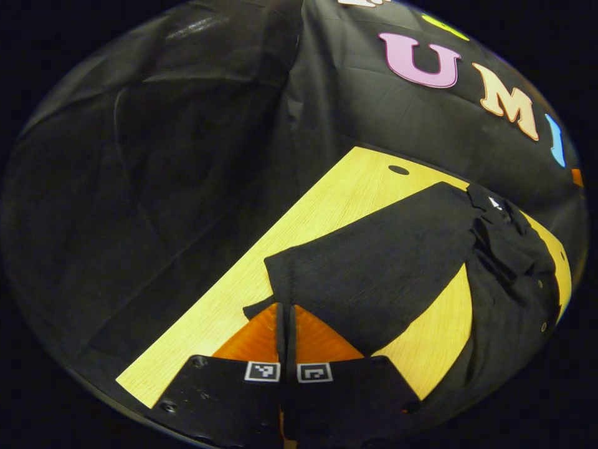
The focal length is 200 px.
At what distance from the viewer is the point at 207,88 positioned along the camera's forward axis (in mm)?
254

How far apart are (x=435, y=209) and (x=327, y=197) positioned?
0.616ft

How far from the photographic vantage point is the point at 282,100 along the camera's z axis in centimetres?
60.1

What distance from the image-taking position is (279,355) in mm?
76

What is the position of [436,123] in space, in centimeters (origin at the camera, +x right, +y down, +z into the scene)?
(51.2, -42.1, 50.0)

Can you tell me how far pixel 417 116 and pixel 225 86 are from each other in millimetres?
641

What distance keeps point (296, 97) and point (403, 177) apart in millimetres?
559

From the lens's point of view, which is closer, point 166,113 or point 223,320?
point 223,320

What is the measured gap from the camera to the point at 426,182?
1.267 feet

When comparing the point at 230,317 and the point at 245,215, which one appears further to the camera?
the point at 245,215

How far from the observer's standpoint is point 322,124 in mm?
720

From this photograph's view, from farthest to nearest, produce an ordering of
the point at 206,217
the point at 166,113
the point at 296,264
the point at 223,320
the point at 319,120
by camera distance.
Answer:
the point at 319,120, the point at 206,217, the point at 166,113, the point at 296,264, the point at 223,320

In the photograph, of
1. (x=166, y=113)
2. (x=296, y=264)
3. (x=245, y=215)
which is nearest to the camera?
(x=296, y=264)

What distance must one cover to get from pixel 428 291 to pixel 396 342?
70 millimetres

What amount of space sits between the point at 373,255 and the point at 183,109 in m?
0.37

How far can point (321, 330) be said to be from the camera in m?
0.10

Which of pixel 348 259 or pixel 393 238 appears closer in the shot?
pixel 348 259

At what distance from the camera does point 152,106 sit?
17.7 cm

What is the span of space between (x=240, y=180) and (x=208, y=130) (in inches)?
7.30

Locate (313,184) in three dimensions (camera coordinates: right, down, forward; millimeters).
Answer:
(66, -213, 903)

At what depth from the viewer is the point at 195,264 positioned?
391 mm

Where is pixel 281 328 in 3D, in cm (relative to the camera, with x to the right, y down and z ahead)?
(-1.0, 7.0, 10.2)

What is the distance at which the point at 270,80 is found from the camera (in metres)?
0.44
